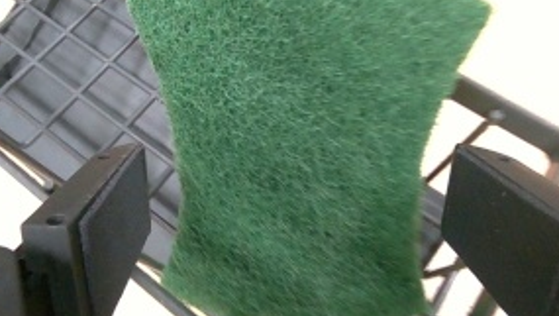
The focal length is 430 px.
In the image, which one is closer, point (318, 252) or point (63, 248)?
point (63, 248)

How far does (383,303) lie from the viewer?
12.0cm

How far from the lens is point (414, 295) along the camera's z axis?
0.119 metres

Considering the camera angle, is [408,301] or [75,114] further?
[75,114]

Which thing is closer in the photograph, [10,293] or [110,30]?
[10,293]

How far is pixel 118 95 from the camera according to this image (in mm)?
206

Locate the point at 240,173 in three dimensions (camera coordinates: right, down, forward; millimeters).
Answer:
(-11, 4, 114)

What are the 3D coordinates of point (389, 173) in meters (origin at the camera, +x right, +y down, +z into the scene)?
(0.028, 0.004, 0.110)

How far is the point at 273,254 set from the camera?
0.119 m

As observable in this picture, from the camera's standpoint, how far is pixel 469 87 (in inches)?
4.49

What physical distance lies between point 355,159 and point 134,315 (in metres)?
0.133

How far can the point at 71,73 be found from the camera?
8.20 inches

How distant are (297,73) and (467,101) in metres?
0.048

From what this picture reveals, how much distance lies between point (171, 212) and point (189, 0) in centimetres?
11.3

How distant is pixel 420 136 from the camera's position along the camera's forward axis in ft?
0.343

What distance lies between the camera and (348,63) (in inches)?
4.10

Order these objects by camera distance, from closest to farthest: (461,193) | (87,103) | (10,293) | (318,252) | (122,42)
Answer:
(10,293), (461,193), (318,252), (87,103), (122,42)

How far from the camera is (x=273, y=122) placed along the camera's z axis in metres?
0.109

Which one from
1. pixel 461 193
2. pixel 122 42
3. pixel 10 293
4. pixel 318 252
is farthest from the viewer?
pixel 122 42

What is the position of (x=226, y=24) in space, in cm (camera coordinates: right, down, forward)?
(-1.3, -3.3, 10.4)

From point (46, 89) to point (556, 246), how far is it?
21.4 centimetres

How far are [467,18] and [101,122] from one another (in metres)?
0.166

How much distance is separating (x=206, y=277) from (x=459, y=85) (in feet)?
0.290
